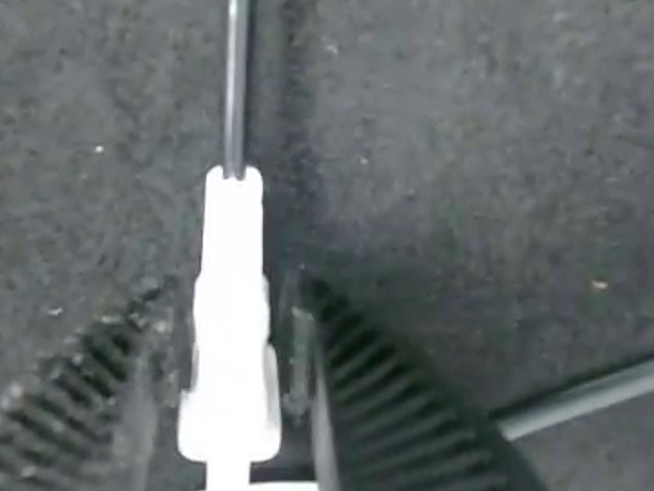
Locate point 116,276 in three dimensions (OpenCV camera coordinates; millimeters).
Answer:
(-33, 5, 126)

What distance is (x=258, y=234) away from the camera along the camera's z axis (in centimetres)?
11.8

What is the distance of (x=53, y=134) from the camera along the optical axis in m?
0.116

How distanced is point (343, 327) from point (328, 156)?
24 millimetres

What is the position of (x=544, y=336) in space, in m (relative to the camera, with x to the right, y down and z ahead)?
(0.034, 0.014, 0.134)

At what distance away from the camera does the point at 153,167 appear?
11.9 cm

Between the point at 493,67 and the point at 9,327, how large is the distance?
0.084 meters

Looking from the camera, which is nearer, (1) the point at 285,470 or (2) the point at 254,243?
(2) the point at 254,243

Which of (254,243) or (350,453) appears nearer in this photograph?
(350,453)

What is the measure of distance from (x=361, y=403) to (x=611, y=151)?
52mm

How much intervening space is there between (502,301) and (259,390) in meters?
0.040

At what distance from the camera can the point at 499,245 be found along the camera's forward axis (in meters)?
0.127

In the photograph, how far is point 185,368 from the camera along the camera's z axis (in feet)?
0.396

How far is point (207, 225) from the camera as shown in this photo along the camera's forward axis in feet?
0.388

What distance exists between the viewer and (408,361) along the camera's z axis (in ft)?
0.358

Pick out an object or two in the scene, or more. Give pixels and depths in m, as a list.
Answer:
- white plug [232,223]: 0.115 m

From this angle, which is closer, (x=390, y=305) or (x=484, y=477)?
(x=484, y=477)

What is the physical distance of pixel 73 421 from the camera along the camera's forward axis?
97mm
